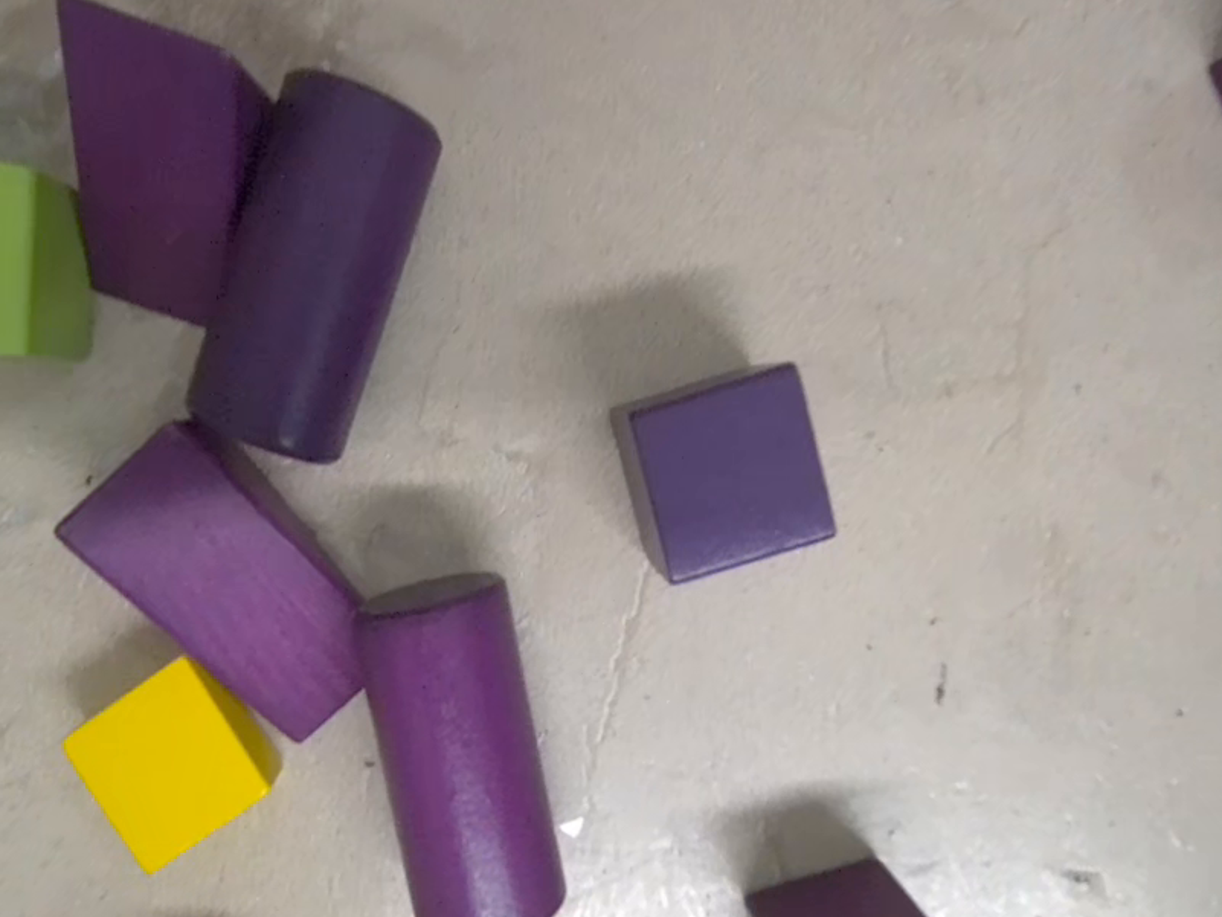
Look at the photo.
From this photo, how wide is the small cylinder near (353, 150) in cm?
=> 2.9
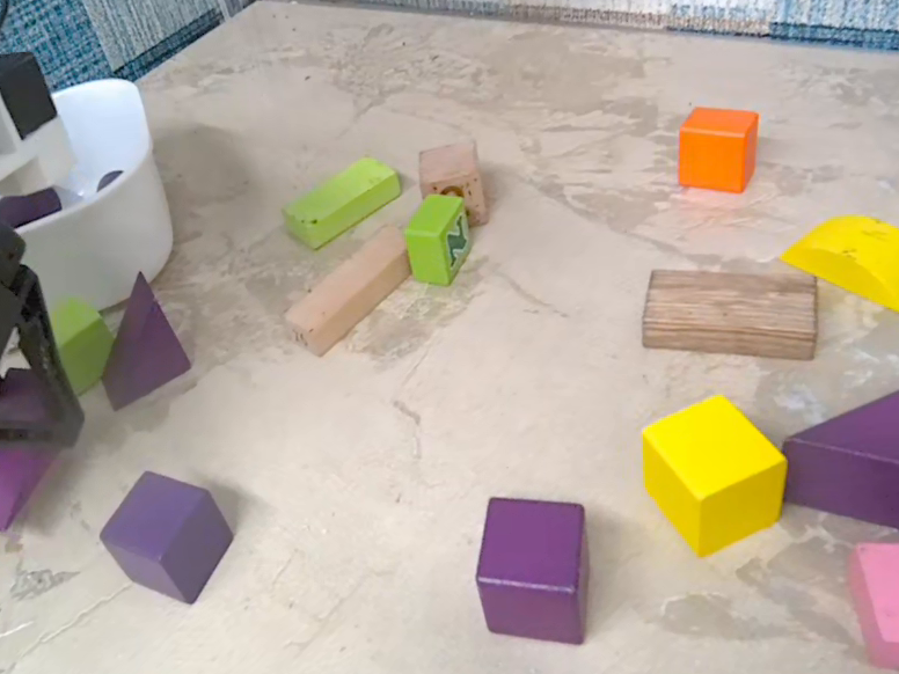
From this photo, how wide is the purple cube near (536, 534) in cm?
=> 3.1
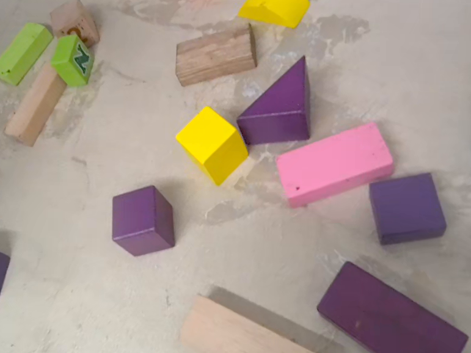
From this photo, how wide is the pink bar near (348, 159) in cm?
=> 3.1
